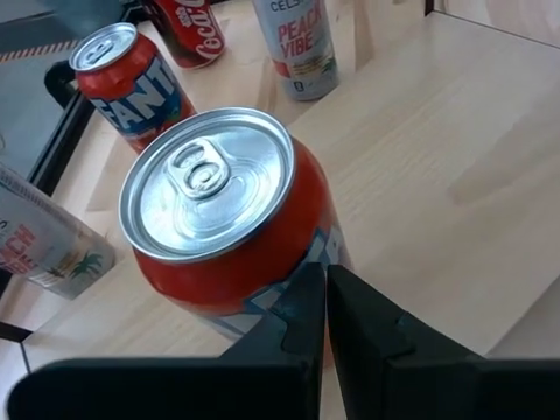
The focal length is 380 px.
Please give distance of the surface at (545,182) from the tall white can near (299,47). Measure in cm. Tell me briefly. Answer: Around 21.0 centimeters, point to point.
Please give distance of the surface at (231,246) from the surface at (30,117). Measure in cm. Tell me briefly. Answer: Around 255.5 centimeters, point to point.
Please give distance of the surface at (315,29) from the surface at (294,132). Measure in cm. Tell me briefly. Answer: Around 9.5 centimeters, point to point.
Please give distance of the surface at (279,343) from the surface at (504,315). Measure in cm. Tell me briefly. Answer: Around 16.0 centimeters, point to point.
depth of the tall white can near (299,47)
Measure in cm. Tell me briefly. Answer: Maybe 31.6 centimeters.
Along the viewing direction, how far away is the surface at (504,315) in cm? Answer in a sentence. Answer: I'd estimate 17.7 centimeters.
